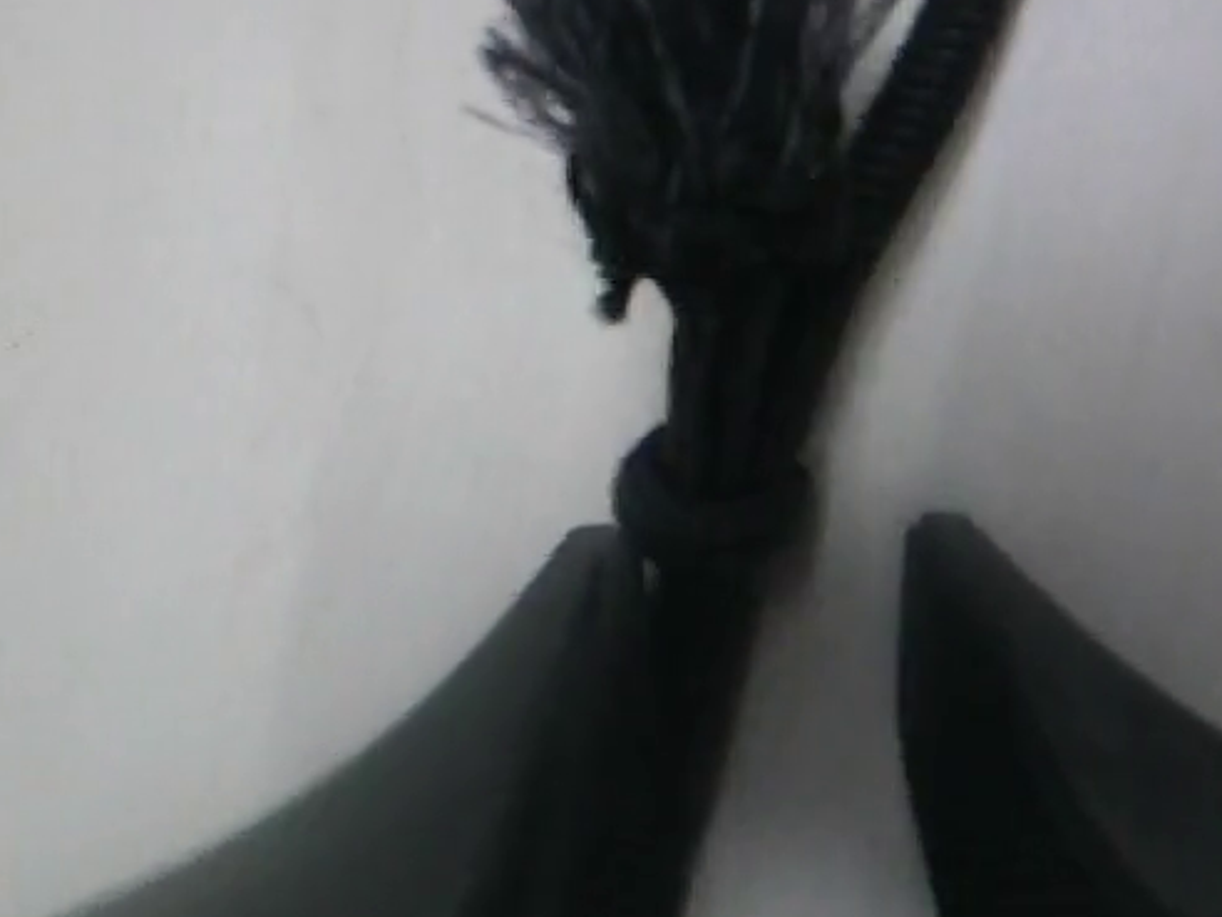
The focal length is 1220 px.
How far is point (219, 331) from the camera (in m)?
0.164
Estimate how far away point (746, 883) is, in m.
0.149
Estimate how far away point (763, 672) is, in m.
0.145
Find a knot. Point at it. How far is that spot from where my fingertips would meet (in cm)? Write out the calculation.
Where the fingertips would meet: at (787, 668), depth: about 12.0 cm
Knot: at (671, 523), depth: about 13.2 cm
Ahead = object depth - fingertip depth = 13.2 - 12.0 = 1.2 cm
Right of the fingertips: about -1.2 cm
Down from the fingertips: about -1.2 cm
Total distance = sqrt(ahead^2 + right^2 + down^2) = sqrt(1.2^2 + (-1.2)^2 + (-1.2)^2) = 2.1 cm
